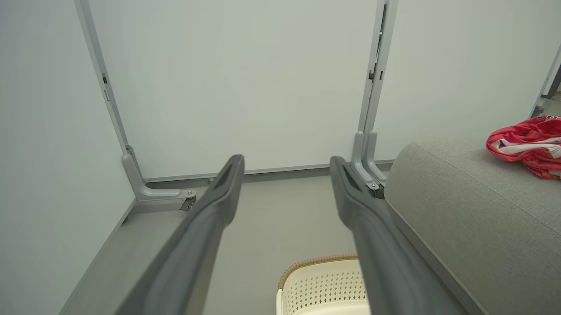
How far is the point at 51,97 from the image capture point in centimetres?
44.8

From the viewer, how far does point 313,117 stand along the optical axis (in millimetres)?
904

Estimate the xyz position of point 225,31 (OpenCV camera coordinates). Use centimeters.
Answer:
(-18.5, -40.2, 71.2)

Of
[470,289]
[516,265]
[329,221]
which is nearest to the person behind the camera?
[516,265]

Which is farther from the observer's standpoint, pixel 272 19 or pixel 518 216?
pixel 272 19

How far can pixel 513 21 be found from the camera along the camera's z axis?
84.6 cm

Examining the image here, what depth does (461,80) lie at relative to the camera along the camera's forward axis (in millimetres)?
930

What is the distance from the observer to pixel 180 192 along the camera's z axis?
819 mm

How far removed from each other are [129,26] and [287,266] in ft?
2.922

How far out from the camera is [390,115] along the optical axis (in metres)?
0.955

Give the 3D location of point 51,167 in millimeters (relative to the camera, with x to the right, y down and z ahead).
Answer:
(-498, 36, 442)

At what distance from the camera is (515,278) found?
35.1 cm

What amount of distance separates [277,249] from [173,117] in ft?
1.977

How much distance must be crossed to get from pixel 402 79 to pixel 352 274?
78.7 centimetres

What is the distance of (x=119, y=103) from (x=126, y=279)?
0.576 m

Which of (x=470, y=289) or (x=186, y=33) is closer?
(x=470, y=289)

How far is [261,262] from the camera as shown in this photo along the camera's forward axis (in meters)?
0.648

